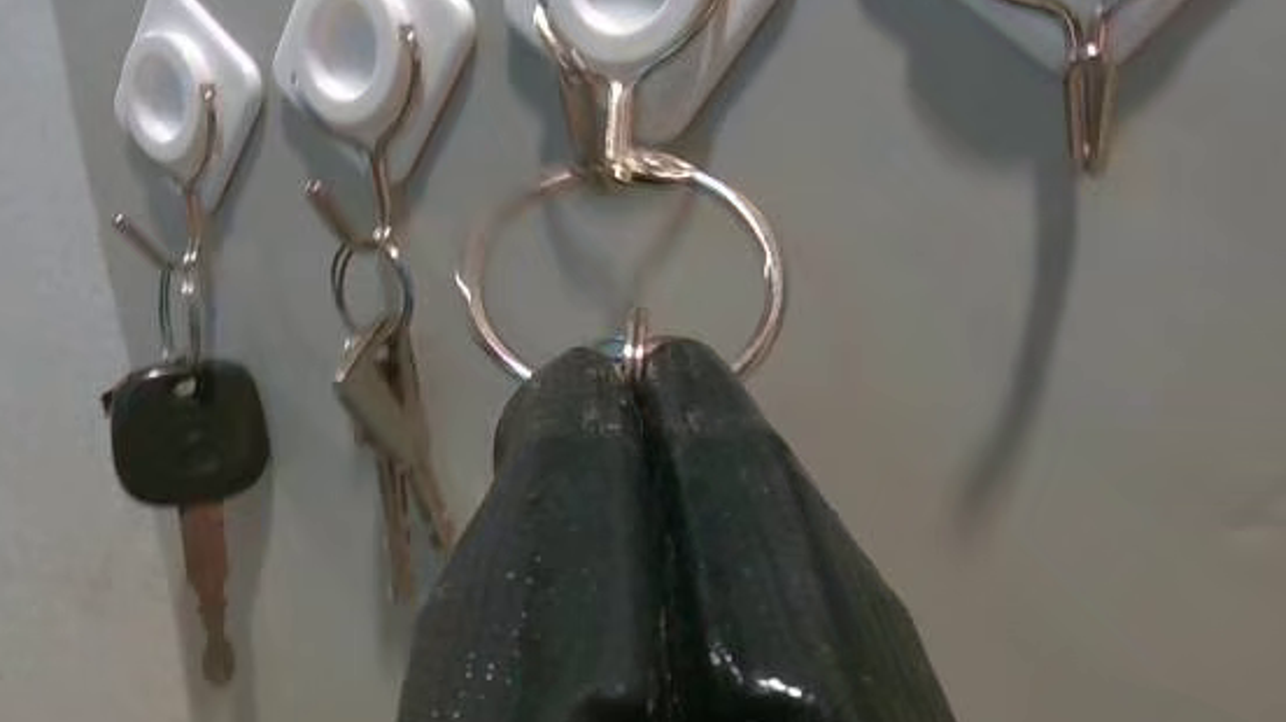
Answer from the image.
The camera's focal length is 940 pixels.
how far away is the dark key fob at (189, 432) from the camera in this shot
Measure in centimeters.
21.0 cm

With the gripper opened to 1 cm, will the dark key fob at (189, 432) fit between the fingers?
No

